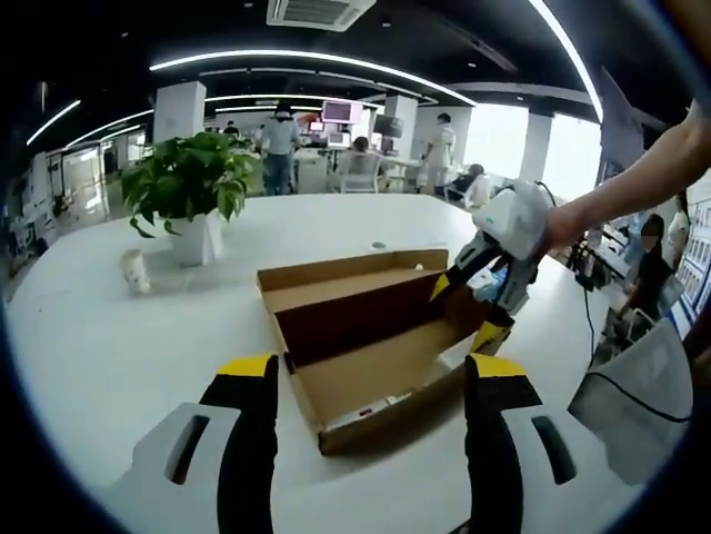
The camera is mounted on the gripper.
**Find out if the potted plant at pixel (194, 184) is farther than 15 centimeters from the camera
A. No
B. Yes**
B.

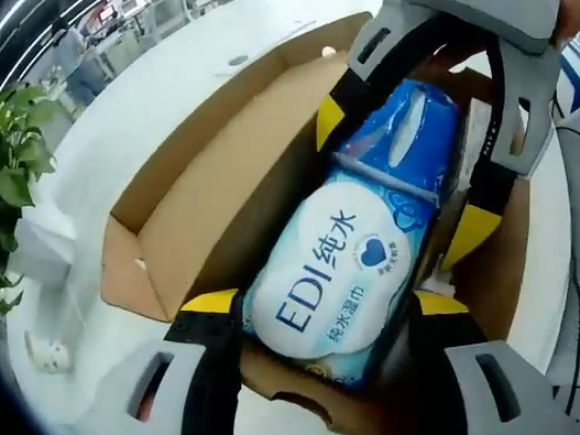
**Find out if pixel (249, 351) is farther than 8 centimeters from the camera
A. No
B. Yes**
B.

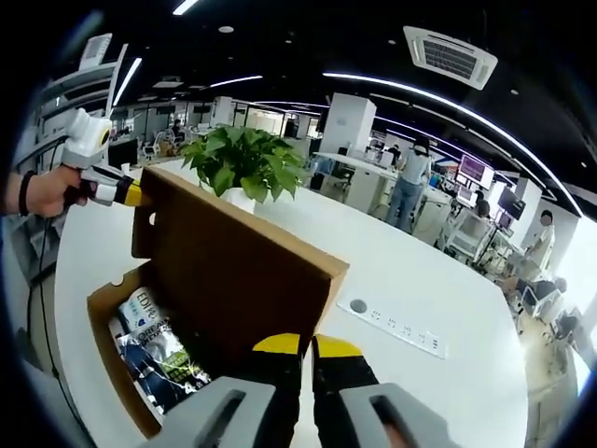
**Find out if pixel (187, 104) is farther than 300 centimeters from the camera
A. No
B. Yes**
B.

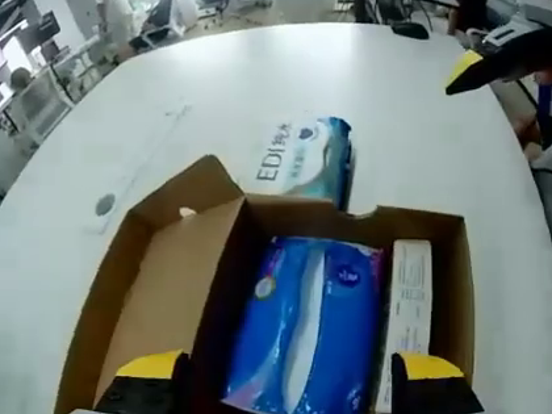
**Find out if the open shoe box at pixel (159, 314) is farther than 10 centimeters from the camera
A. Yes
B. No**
A.

